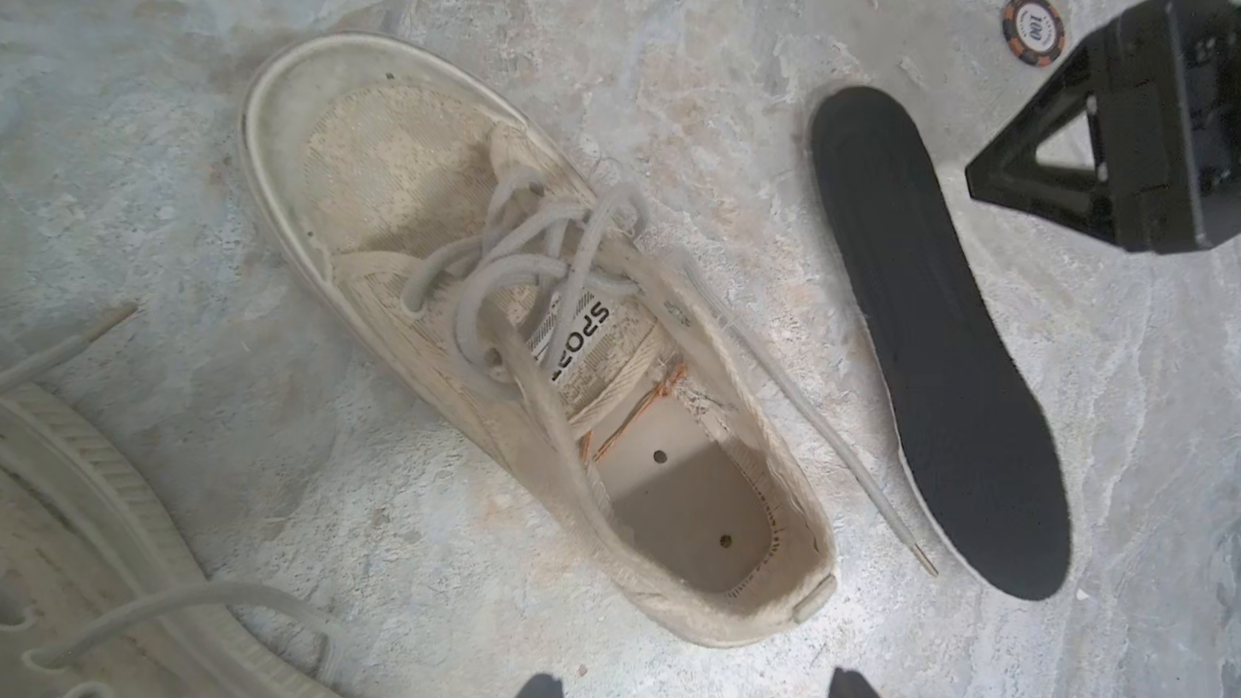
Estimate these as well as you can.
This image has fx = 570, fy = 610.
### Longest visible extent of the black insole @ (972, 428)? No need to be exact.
25 centimeters

